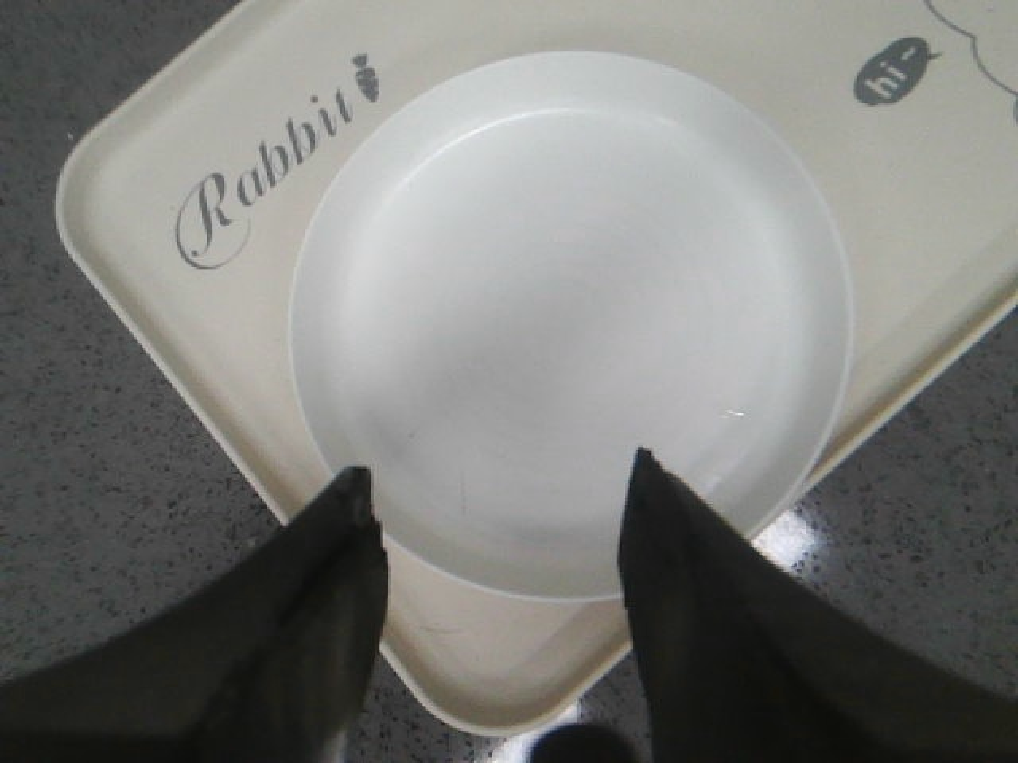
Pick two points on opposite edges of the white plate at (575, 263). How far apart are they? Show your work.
Real size ≈ 18.5 cm
Opposite edges: (314, 435), (825, 207)
Size in the image = √((825 − 314)² + (435 − 207)²) = 560 px
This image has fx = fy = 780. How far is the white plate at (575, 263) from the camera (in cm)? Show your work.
Distance = focal length × real size / size in the image = 780 × 18.5 / 560 = 25.8 cm
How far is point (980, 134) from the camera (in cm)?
27.2
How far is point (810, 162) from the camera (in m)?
0.277
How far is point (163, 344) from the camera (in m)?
0.283
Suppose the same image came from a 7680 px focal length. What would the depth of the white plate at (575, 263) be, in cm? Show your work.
Distance = focal length × real size / size in the image = 7680 × 18.5 / 560 = 253.7 cm
